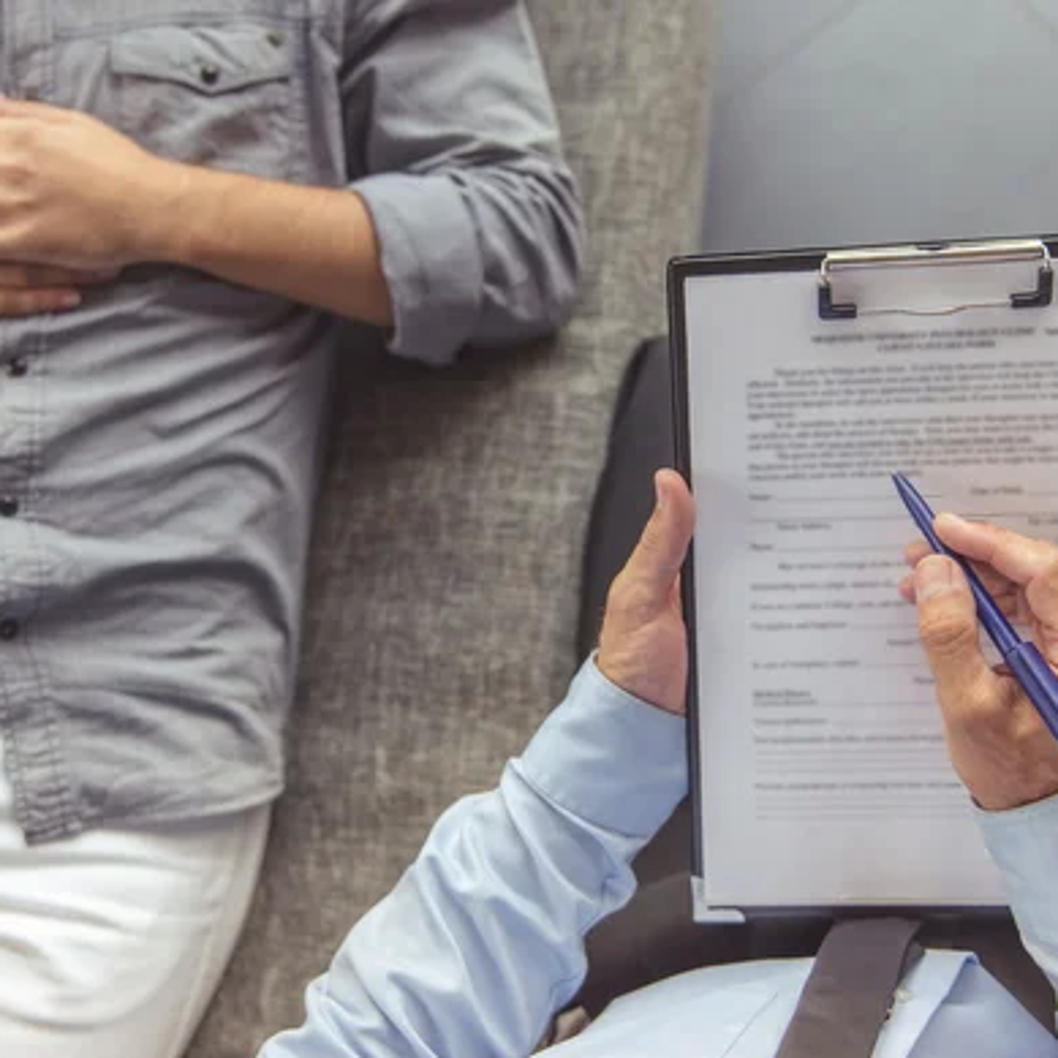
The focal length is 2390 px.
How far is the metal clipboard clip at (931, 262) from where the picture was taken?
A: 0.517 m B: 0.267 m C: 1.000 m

C

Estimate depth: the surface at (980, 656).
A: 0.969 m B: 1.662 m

A

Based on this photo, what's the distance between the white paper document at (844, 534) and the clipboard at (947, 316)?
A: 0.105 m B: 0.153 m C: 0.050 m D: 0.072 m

A

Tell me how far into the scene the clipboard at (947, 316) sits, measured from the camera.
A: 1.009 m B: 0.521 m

A

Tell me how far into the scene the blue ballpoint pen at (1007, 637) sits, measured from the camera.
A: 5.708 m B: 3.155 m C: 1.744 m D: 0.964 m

D

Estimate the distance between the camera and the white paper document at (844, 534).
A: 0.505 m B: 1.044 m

B

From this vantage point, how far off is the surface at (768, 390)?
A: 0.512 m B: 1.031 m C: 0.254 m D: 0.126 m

B

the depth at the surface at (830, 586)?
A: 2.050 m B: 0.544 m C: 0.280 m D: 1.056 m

D

